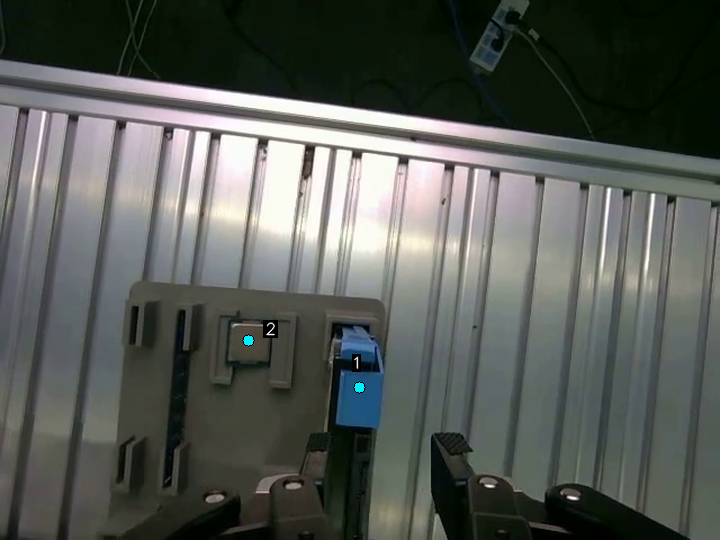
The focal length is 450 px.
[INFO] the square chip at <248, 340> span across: 3 centimetres.
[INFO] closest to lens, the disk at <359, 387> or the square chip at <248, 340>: The disk.
